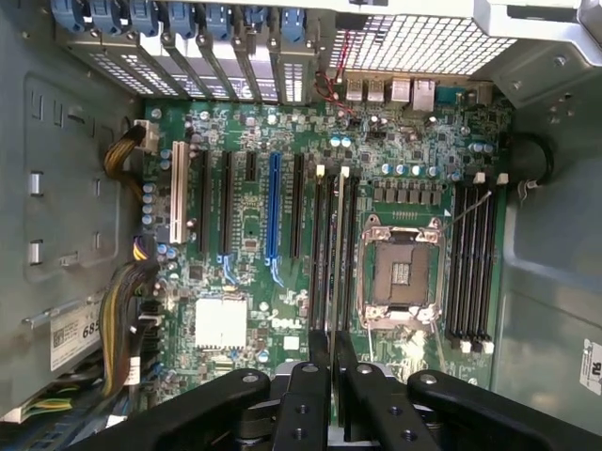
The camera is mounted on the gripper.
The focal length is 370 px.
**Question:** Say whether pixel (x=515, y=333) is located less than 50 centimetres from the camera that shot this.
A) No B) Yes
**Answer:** B)

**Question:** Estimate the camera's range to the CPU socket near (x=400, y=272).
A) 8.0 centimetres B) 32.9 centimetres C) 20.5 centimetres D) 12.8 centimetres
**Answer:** B)

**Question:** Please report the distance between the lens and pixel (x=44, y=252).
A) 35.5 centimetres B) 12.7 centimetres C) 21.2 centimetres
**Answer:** C)

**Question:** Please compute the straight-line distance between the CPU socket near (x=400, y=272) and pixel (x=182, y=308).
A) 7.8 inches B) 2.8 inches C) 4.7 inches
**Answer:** A)

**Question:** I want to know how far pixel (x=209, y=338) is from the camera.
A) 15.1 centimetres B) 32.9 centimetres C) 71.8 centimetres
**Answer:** B)

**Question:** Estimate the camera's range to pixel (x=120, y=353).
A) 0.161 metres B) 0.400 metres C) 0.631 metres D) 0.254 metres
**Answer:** D)

